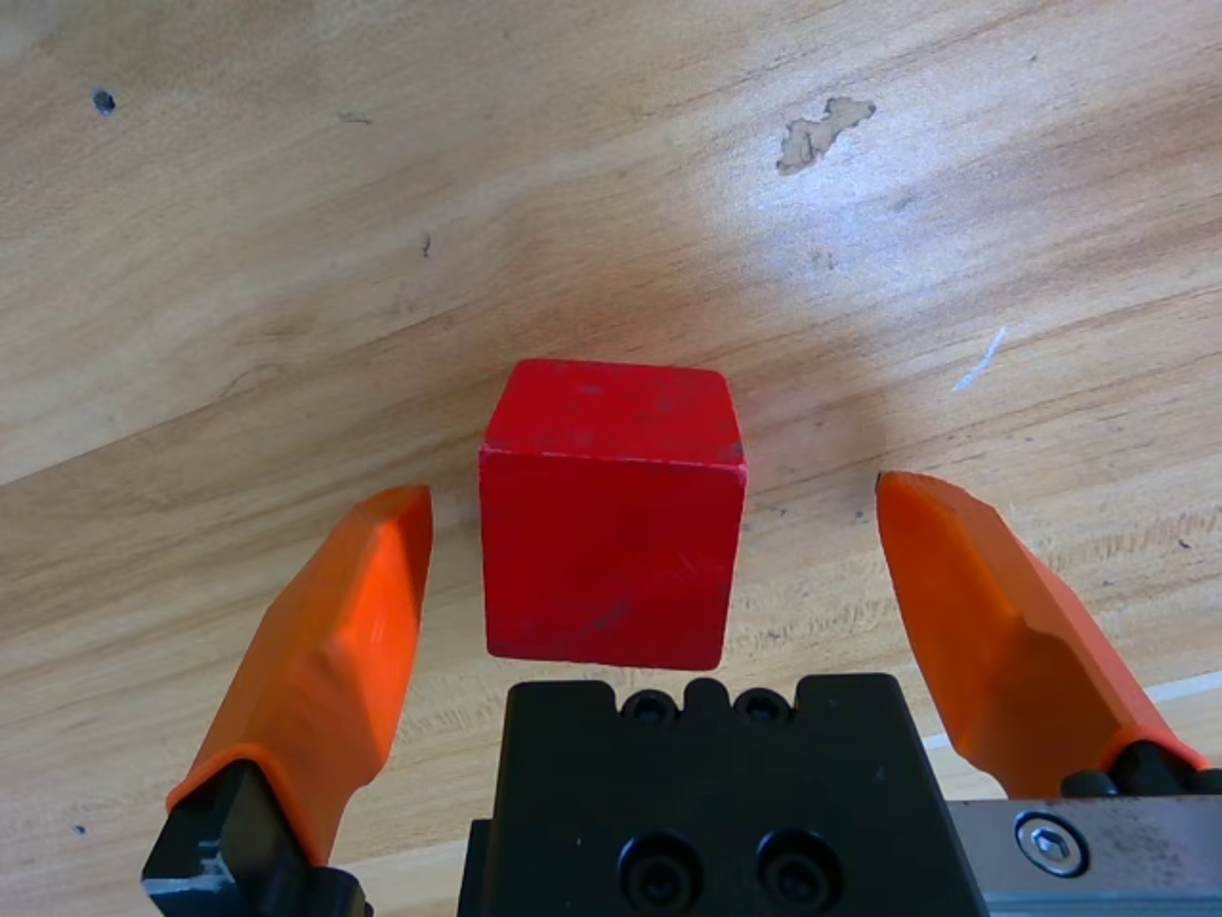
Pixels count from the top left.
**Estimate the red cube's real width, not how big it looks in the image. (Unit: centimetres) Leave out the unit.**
3.8

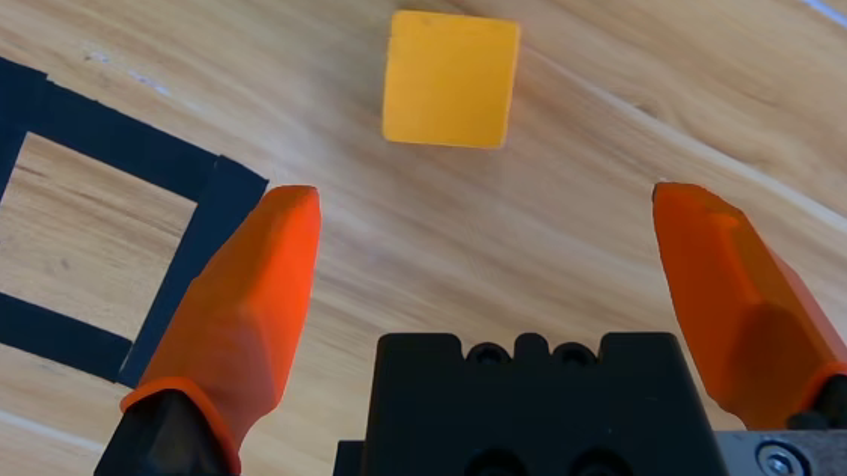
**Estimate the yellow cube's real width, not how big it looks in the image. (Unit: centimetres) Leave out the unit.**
3.9

